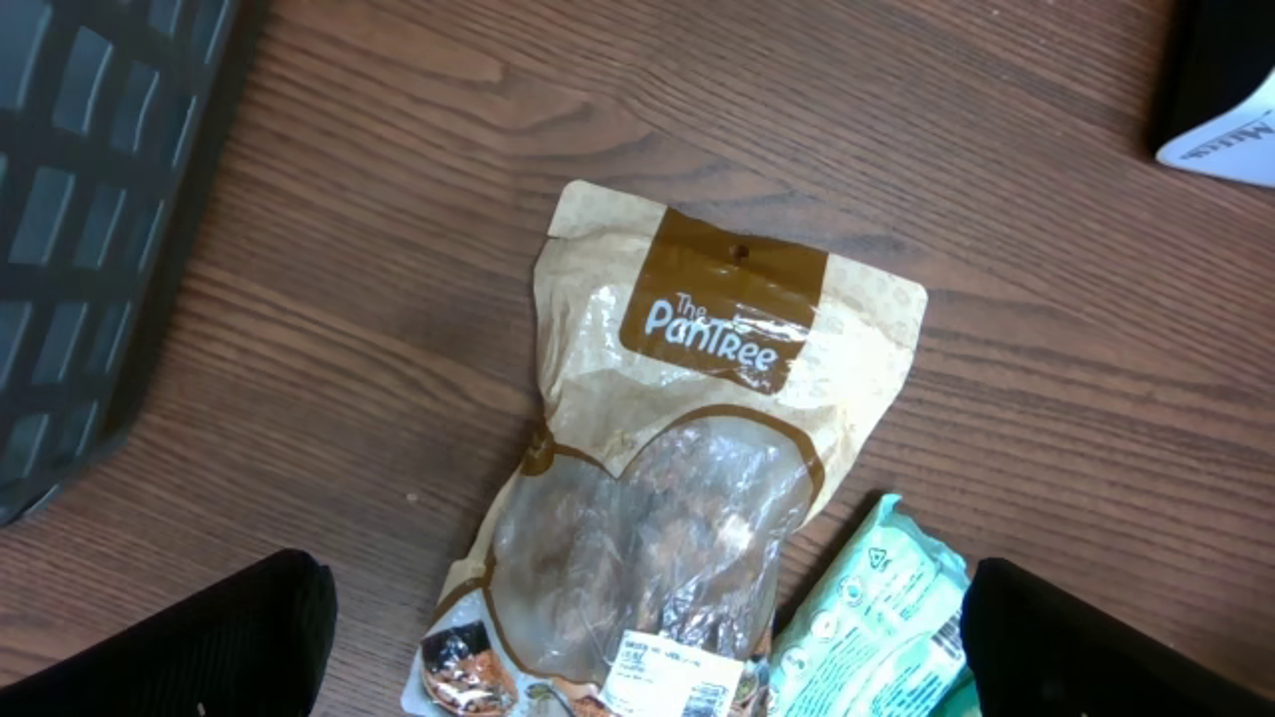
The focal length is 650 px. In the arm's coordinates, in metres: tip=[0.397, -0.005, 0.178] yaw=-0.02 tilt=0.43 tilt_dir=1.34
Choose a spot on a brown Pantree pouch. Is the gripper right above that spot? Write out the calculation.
Brown Pantree pouch: at (728, 339)
Where the gripper would land: (599, 435)
Offset right in the image ≈ 0.049 m
Offset up in the image ≈ 0.036 m
Image right, in the arm's axes = (cos(yaw), sin(yaw)) = (cos(-0.02), sin(-0.02)) = (1.000, -0.020)
Image up, in the arm's axes = (-sin(yaw), cos(yaw)) = (0.020, 1.000)
Move = offset right × image right + offset up × image up = 0.049 × (1.000, -0.020) + 0.036 × (0.020, 1.000) = (0.050, 0.035) m
Target = tip + move = (0.397, -0.005) + (0.050, 0.035) = (0.447, 0.030) m
Distance to move = √(0.050² + 0.035²) = 0.061 m
Lined up (within 0.02 m)? 0.061 ≥ 0.02, so no
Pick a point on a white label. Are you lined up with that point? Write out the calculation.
White label: at (670, 678)
Where the gripper would land: (599, 435)
Offset right in the image ≈ 0.028 m
Offset up in the image ≈ -0.094 m
Image right, in the arm's axes = (cos(yaw), sin(yaw)) = (cos(-0.02), sin(-0.02)) = (1.000, -0.020)
Image up, in the arm's axes = (-sin(yaw), cos(yaw)) = (0.020, 1.000)
Move = offset right × image right + offset up × image up = 0.028 × (1.000, -0.020) + (-0.094) × (0.020, 1.000) = (0.026, -0.095) m
Target = tip + move = (0.397, -0.005) + (0.026, -0.095) = (0.423, -0.100) m
Distance to move = √(0.026² + (-0.095)²) = 0.098 m
Lined up (within 0.02 m)? 0.098 ≥ 0.02, so no
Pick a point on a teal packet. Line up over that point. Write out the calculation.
Teal packet: at (865, 656)
Where the gripper would land: (599, 435)
Offset right in the image ≈ 0.112 m
Offset up in the image ≈ -0.096 m
Image right, in the arm's axes = (cos(yaw), sin(yaw)) = (cos(-0.02), sin(-0.02)) = (1.000, -0.020)
Image up, in the arm's axes = (-sin(yaw), cos(yaw)) = (0.020, 1.000)
Move = offset right × image right + offset up × image up = 0.112 × (1.000, -0.020) + (-0.096) × (0.020, 1.000) = (0.110, -0.098) m
Target = tip + move = (0.397, -0.005) + (0.110, -0.098) = (0.507, -0.103) m
Distance to move = √(0.110² + (-0.098)²) = 0.147 m
Lined up to begin with (within 0.02 m)? 0.147 ≥ 0.02, so no
